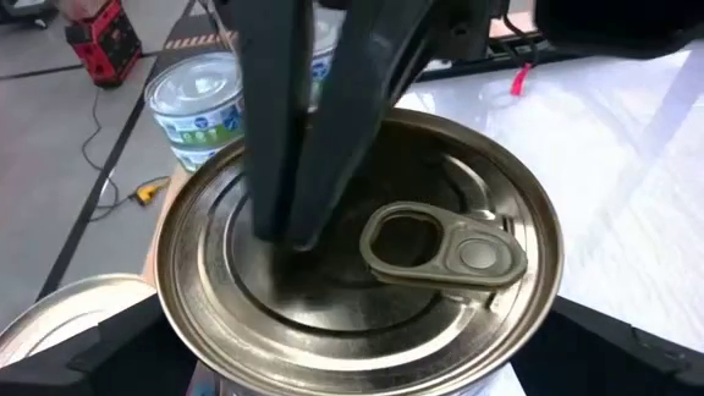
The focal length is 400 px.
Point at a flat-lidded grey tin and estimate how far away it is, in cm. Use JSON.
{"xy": [355, 356], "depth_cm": 7.5}
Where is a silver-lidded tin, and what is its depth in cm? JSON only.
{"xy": [194, 92], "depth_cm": 29.3}
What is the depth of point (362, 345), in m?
0.08
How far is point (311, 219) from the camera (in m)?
0.07
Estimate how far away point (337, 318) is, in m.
0.08
